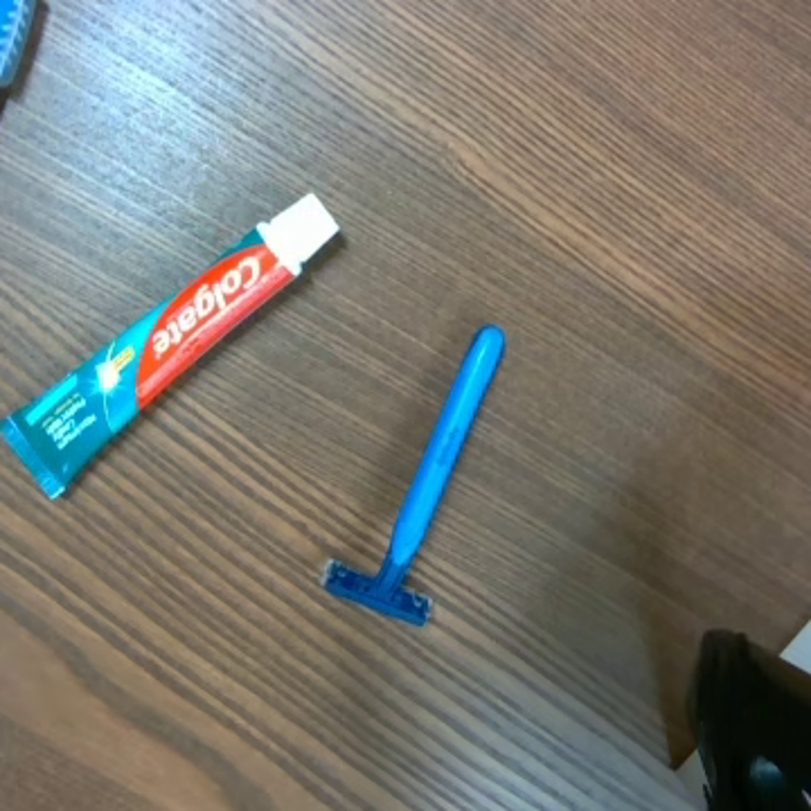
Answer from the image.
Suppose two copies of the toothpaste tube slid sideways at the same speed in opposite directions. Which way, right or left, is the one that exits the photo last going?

right

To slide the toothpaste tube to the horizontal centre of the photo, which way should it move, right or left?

right

